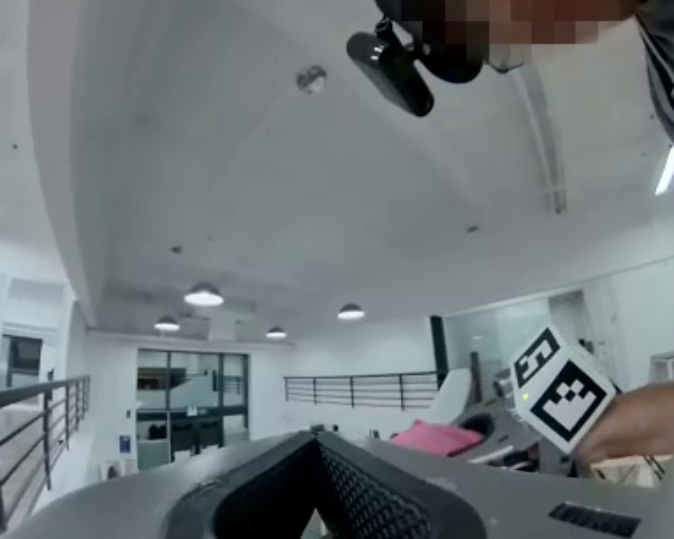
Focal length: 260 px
how far away is pixel (x=168, y=391) from the camera in this shot Answer: 6.36 m.
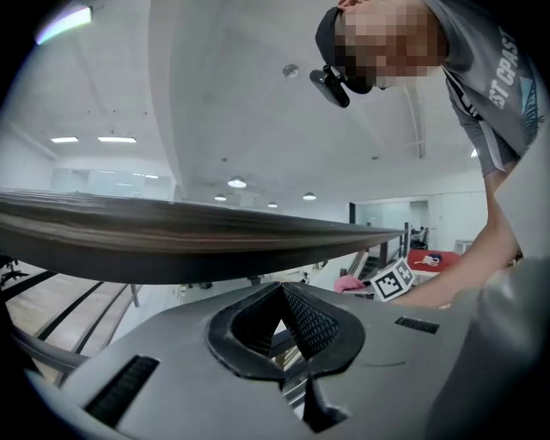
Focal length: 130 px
how far away is pixel (x=360, y=256) from the camera in this shot Answer: 4.29 m.
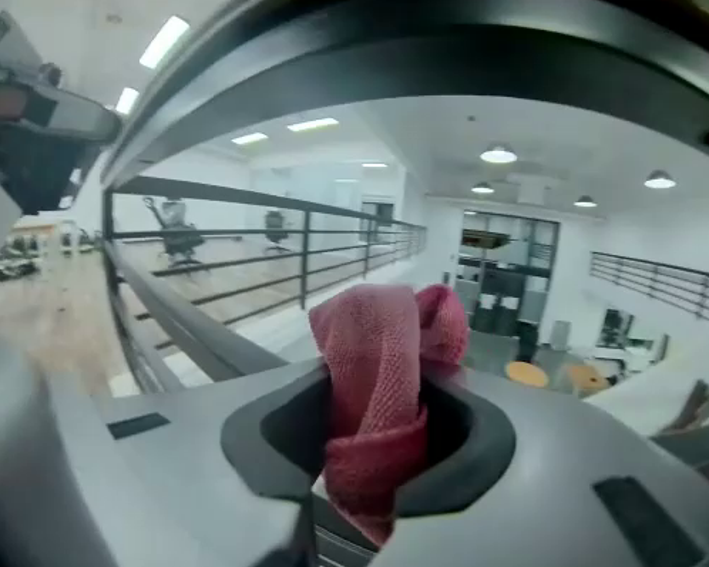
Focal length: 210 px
how far away is pixel (x=474, y=195) from the camera in this shot Answer: 6.35 m.
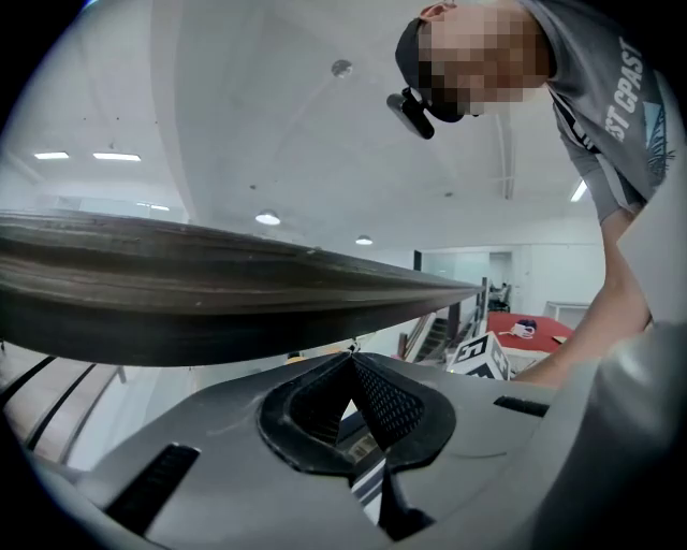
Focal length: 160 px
how far away is pixel (x=214, y=349) from the camera in this shot Answer: 0.13 m.
